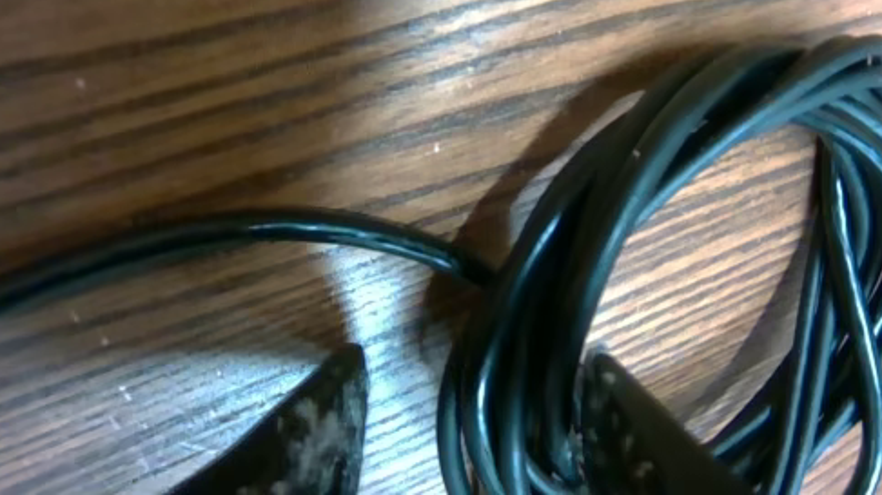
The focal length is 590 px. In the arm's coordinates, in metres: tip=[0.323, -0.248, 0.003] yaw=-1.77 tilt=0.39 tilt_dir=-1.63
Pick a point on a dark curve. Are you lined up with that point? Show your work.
Dark curve: pixel (744, 89)
Spot straight below the gripper: (476, 378)
Offset right in the image ≈ 0.047 m
Offset up in the image ≈ 0.043 m
Image right, in the arm's axes = (cos(yaw), sin(yaw)) = (cos(-1.77), sin(-1.77)) = (-0.198, -0.980)
Image up, in the arm's axes = (-sin(yaw), cos(yaw)) = (0.980, -0.198)
Move = offset right × image right + offset up × image up = 0.047 × (-0.198, -0.980) + 0.043 × (0.980, -0.198) = (0.033, -0.055) m
Goal = tip + move = (0.323, -0.248) + (0.033, -0.055) = (0.356, -0.303) m
Length of the move = √(0.033² + (-0.055)²) = 0.064 m
Lined up (within 0.02 m)? 0.064 ≥ 0.02, so no
